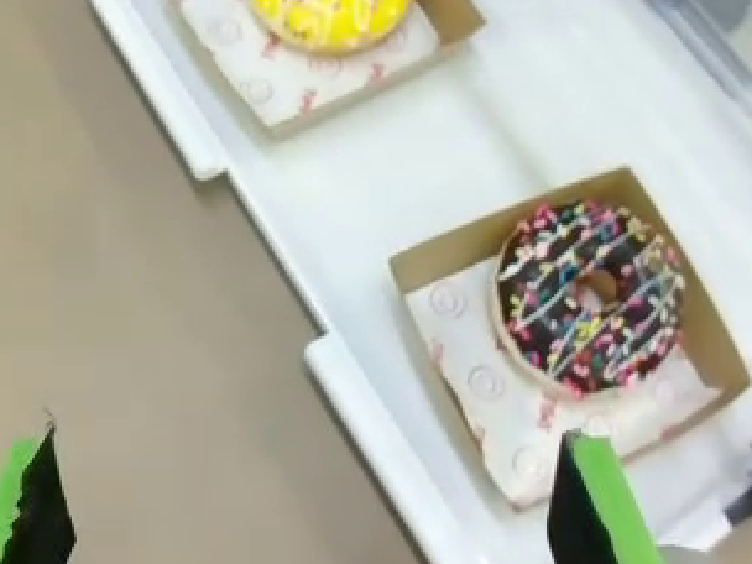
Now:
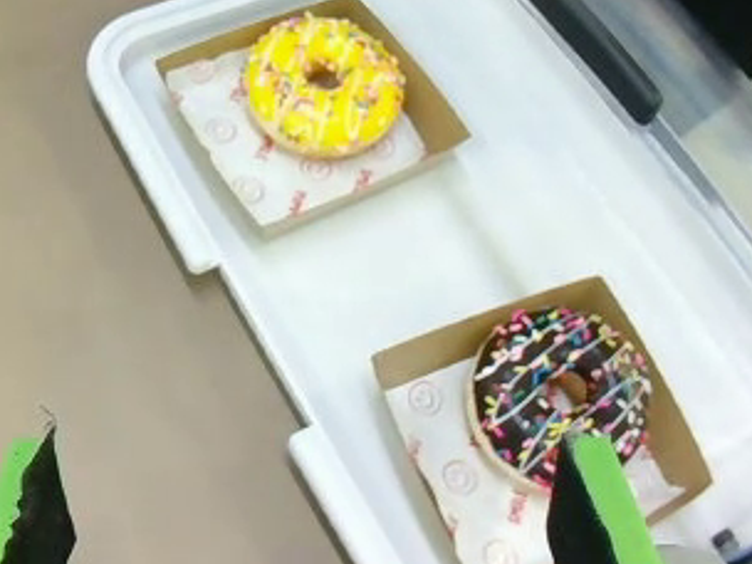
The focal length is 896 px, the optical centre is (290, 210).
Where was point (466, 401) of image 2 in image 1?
[490, 303]
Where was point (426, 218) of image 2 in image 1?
[443, 111]
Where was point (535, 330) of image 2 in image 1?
[560, 225]
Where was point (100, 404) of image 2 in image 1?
[108, 321]
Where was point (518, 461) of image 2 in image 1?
[546, 364]
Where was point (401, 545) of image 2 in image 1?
[427, 457]
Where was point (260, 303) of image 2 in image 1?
[271, 207]
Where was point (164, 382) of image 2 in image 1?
[174, 295]
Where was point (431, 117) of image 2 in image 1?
[444, 5]
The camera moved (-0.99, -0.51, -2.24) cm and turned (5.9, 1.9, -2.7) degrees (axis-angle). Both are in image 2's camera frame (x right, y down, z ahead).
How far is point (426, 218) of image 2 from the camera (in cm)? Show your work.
Same point in image 1: (443, 111)
Lens distortion: small
Corrected for the turn = (443, 111) rotated by (-5.9, -1.9, 2.7) degrees = (414, 210)
Disparity in x = 414 - 426 = -12 px
Pixels from centre = 414 - 290 = 124 px
Depth = (focal length * move right - pixels from centre * move ahead) / disparity = (896 * (-0.99) - 124 * (-2.24)) / (-12) = (-887.04 - (-277.76)) / (-12) = -609.28 / (-12) = 50.8 cm
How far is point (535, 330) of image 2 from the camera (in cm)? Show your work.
Same point in image 1: (560, 225)
Lens distortion: too large to triangulate
Depth by eye: about 43.6 cm
